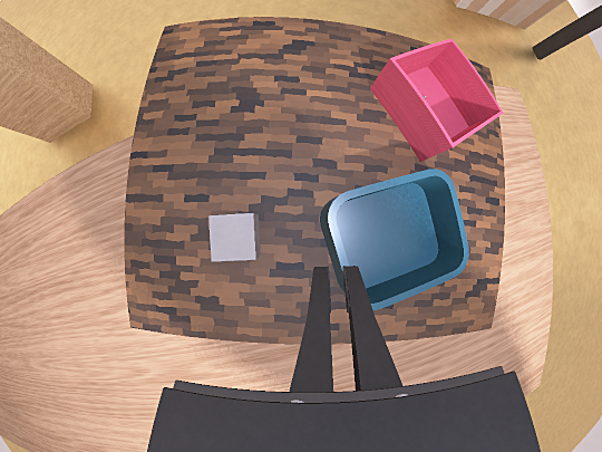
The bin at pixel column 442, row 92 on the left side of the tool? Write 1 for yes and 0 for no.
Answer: 0
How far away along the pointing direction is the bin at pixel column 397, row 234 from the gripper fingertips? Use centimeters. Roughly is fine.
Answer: Looks like 12 cm.
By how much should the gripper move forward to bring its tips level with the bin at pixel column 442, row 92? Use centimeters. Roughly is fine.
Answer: About 24 cm, forward only.
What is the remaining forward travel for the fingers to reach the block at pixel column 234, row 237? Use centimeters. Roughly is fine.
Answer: About 8 cm along the axis.
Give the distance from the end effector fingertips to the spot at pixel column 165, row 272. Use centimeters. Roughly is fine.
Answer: I'd put it at 22 cm.
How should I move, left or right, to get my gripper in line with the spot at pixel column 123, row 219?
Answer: My answer: left.
